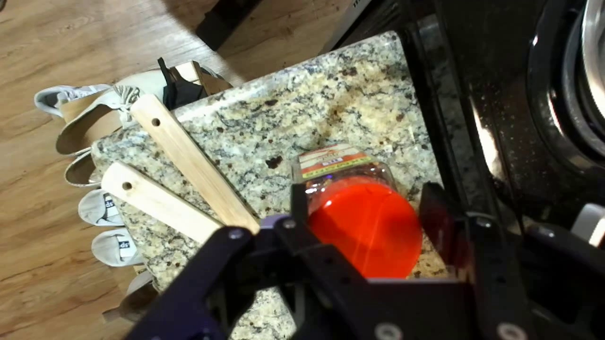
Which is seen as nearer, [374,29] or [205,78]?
[374,29]

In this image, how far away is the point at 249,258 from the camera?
11.2 cm

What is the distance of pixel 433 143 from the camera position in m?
0.309

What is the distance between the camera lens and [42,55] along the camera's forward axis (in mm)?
1042

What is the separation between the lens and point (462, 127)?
0.252 meters

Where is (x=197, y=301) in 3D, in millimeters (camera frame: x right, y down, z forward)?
(-26, 32, 85)

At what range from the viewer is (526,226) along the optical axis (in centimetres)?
26.5

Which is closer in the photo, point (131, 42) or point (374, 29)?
point (374, 29)

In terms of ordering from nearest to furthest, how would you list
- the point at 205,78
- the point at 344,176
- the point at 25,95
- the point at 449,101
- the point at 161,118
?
the point at 344,176 < the point at 449,101 < the point at 161,118 < the point at 205,78 < the point at 25,95

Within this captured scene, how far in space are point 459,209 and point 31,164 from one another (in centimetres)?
133.8

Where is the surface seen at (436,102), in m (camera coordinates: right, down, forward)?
(0.106, -0.055, 0.279)

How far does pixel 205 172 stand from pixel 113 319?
18.93 inches

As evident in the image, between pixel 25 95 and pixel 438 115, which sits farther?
pixel 25 95

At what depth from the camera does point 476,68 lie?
0.784 feet

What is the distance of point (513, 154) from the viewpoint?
255 millimetres

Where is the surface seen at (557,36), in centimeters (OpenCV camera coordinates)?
(17.1, -9.2, 23.5)

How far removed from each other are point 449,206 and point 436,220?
11mm

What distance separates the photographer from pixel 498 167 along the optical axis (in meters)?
0.255

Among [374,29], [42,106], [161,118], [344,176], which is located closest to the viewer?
[344,176]

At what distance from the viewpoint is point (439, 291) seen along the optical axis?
0.093 meters

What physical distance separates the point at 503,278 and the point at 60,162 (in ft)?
4.303

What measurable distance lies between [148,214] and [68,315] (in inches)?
48.74

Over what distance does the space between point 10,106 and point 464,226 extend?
1.361 metres
